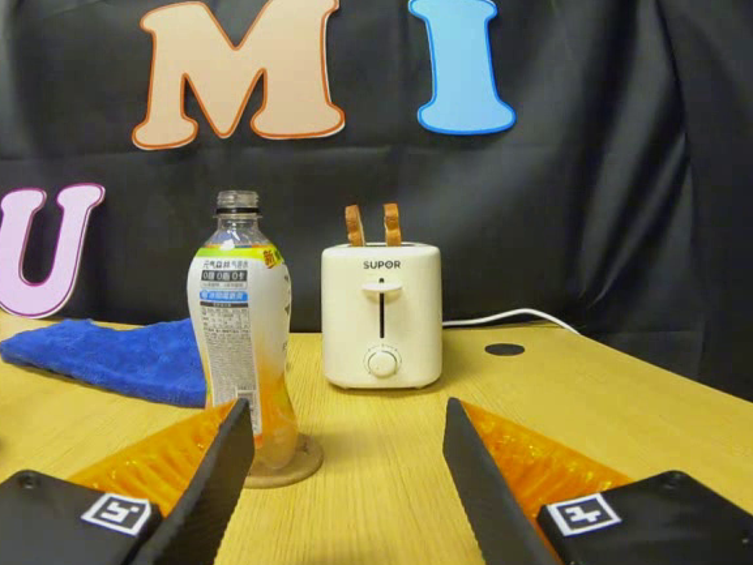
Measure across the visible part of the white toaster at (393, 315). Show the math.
Actual size ≈ 12.4 cm
Endpoints: (321, 315), (441, 315)
Size in the image = 441 − 321 = 120 px
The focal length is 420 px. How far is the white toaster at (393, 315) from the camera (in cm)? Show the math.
Distance from the camera = focal length × actual size ÷ size in the image = 420 × 12.4 ÷ 120 = 43.4 cm
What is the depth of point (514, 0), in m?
0.75
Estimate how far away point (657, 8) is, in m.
0.74
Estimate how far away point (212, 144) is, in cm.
74.2
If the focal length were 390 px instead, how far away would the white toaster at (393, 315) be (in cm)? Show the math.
Distance from the camera = focal length × actual size ÷ size in the image = 390 × 12.4 ÷ 120 = 40.3 cm
